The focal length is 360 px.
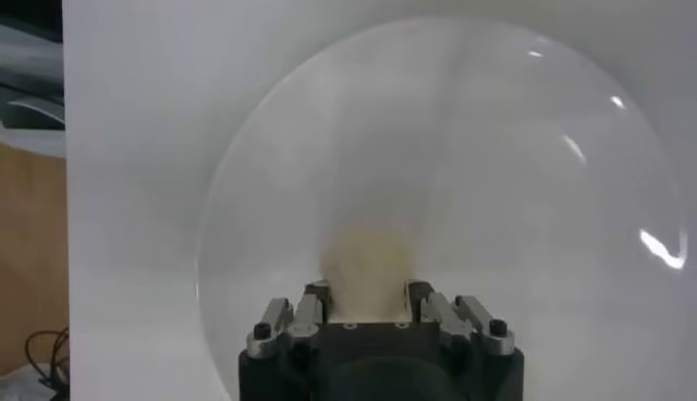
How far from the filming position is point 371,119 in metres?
0.23

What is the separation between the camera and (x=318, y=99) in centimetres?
22.2

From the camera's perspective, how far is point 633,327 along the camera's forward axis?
0.24m

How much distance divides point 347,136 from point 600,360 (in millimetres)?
226

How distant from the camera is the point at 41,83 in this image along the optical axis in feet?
2.35

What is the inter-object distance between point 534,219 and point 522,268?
0.03 metres

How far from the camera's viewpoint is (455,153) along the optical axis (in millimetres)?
237

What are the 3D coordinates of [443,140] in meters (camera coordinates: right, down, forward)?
(0.061, -0.044, 0.236)

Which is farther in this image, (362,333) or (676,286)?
(676,286)

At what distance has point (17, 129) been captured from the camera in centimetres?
69.8

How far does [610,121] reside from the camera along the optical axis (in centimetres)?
22.4

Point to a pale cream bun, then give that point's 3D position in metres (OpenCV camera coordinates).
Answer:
[369,264], at (0.013, 0.039, 0.250)

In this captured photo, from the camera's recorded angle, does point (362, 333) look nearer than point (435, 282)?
Yes

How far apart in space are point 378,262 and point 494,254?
8.0cm

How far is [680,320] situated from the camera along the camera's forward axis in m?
0.24

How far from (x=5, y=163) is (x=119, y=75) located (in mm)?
1011

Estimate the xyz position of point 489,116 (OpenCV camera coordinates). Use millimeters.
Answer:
(90, -59, 233)
